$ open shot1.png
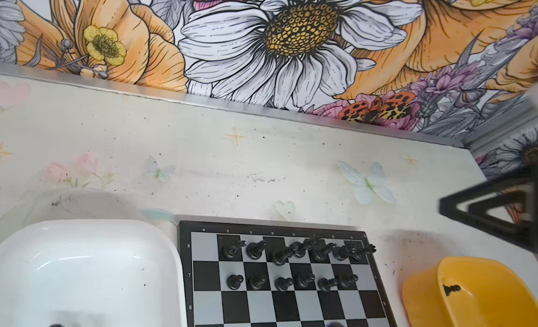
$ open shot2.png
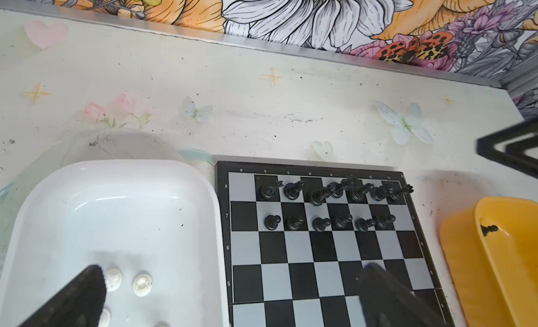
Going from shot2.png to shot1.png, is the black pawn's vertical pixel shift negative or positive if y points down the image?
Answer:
Positive.
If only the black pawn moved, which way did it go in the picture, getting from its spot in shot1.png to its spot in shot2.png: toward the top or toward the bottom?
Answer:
Toward the top.
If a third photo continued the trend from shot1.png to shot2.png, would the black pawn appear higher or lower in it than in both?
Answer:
Higher.
